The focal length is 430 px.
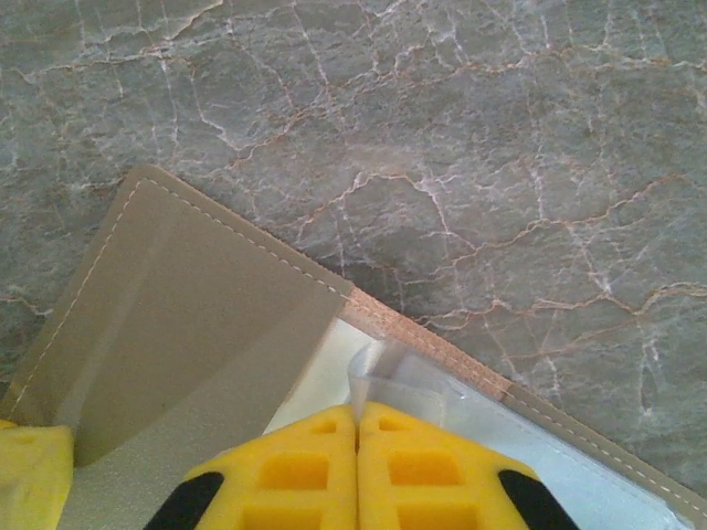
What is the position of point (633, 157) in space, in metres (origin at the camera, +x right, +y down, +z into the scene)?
(0.066, -0.025, 0.102)

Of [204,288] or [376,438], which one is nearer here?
[376,438]

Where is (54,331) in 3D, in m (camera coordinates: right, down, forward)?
(-0.075, 0.017, 0.106)

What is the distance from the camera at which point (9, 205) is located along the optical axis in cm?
10.7

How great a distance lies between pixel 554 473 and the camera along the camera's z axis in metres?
0.100

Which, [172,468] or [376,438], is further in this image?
[172,468]

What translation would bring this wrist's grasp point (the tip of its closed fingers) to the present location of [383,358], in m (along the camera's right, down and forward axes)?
(0.006, -0.013, 0.007)

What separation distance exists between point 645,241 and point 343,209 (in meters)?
0.072

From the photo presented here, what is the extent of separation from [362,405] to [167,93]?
8.8 centimetres

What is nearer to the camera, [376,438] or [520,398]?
[376,438]

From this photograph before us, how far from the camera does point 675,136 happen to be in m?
0.102

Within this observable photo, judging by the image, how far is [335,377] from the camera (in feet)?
0.332

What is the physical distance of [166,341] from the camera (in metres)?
0.104

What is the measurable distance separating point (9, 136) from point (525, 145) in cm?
12.8

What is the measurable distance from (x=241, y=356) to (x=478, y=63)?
91 millimetres

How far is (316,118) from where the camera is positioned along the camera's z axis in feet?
0.345

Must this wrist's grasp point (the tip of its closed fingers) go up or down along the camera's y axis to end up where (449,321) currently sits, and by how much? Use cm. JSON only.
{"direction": "up", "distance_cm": 2.1}

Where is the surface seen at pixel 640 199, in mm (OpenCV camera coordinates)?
(67, -15, 102)

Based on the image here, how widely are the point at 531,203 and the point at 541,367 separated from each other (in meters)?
0.039

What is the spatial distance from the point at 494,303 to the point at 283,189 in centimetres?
5.8

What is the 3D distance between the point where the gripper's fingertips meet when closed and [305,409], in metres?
0.015

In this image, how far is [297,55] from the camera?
4.16 inches

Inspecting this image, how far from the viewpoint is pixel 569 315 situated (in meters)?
0.102

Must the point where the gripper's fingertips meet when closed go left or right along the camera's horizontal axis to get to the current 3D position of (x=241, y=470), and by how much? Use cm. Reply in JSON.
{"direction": "left", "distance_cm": 1.8}

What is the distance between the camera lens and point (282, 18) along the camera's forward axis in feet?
0.348
